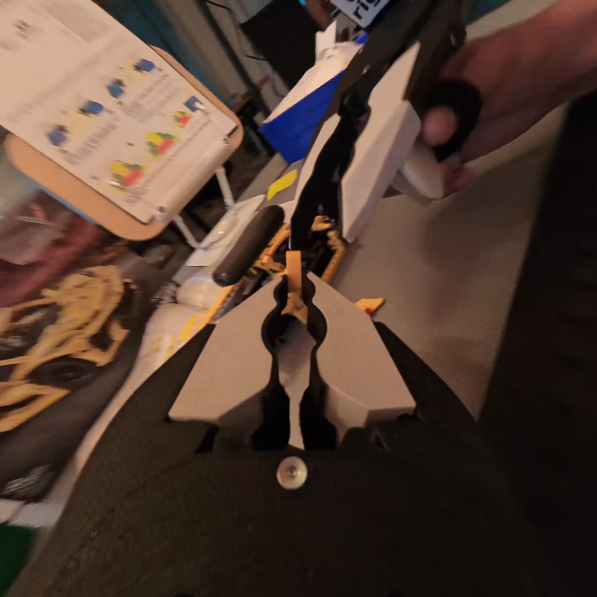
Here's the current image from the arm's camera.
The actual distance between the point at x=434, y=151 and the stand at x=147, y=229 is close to 45.5 cm.
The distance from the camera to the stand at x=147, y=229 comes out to 44.0 cm.
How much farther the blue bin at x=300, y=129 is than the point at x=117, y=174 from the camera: 10.8 cm.
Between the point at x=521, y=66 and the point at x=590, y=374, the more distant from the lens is the point at x=521, y=66.
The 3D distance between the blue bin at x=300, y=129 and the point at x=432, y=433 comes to 61.9 cm.
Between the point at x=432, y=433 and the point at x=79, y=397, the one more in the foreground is the point at x=432, y=433.
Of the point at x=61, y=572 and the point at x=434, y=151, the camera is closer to the point at x=61, y=572.
